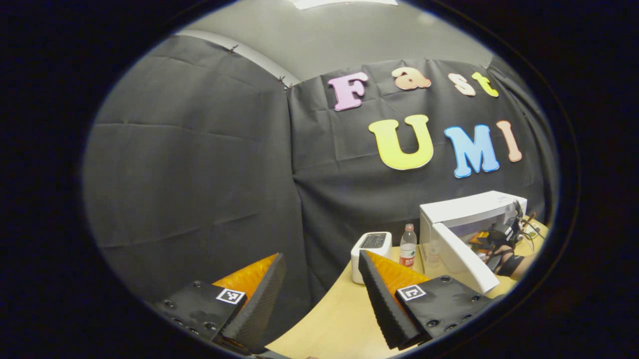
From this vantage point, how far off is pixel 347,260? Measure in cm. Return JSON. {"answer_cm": 89.5}
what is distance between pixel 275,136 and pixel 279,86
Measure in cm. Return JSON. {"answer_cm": 58.4}
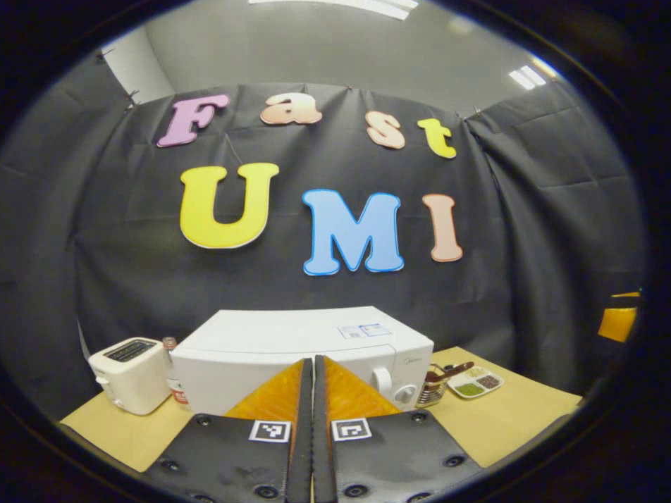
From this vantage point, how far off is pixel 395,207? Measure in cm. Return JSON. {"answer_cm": 83.4}
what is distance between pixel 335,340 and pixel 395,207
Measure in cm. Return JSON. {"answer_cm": 63.9}
